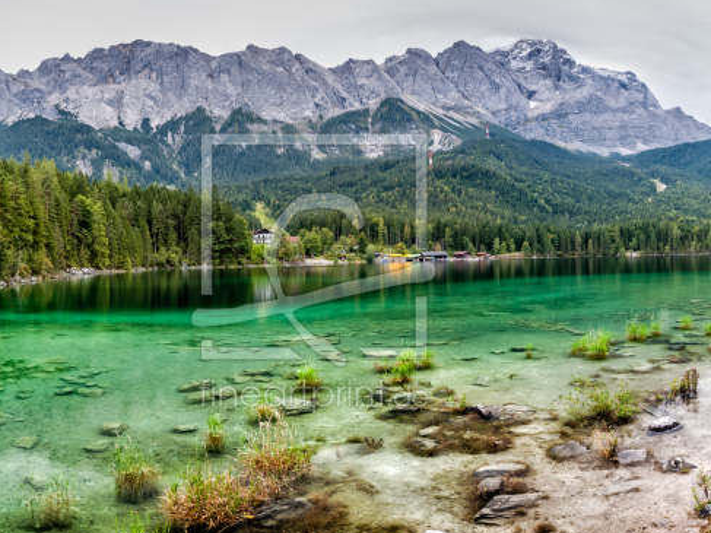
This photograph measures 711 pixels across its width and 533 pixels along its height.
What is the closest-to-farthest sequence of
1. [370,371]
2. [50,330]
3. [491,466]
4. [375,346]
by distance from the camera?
[491,466], [370,371], [375,346], [50,330]

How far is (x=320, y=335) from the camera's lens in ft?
96.8

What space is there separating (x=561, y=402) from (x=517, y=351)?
8656 mm

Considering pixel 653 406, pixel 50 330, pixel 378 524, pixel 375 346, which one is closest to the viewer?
pixel 378 524

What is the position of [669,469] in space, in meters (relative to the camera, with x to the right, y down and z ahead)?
(5.26, 3.43, 9.67)

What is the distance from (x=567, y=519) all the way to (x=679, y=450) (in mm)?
4049

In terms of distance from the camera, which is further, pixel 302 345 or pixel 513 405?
pixel 302 345

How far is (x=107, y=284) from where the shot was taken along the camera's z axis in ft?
231

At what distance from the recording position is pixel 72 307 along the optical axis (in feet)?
140

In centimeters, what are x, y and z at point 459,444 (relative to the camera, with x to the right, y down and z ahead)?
(217, 380, 1184)

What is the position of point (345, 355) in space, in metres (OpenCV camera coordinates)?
(-0.49, 3.78, 23.25)

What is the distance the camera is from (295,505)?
8.86m

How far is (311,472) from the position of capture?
10.3 meters

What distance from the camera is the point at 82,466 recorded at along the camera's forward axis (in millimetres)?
10720

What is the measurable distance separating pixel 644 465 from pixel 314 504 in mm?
5848

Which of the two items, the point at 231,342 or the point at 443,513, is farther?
the point at 231,342

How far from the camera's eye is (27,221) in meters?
71.8

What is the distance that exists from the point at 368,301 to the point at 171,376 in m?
30.8

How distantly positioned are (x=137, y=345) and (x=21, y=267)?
58.1 m

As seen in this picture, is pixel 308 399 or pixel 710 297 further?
pixel 710 297

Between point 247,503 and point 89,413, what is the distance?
8.04 m

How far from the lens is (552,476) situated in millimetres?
9854

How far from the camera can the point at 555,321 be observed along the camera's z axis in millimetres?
33353
